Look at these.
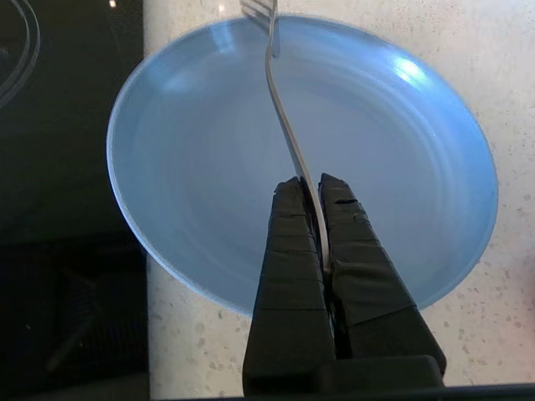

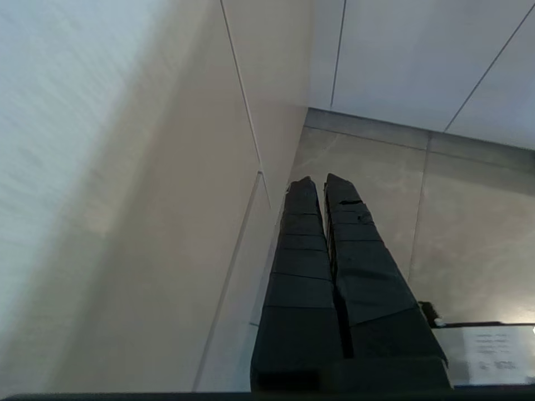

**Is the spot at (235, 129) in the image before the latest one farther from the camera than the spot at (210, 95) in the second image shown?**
no

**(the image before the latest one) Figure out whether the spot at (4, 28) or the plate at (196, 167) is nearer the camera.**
the plate at (196, 167)

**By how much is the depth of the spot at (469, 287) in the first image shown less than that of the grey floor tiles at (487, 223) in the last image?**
31 in

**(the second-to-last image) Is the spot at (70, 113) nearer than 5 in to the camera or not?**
no

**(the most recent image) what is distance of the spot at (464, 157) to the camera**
~40 in

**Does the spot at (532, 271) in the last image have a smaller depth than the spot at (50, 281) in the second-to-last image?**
no

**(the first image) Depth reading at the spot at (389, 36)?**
~11 in

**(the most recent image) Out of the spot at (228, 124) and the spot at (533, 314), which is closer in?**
the spot at (228, 124)

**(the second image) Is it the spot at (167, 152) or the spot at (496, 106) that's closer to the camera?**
the spot at (167, 152)

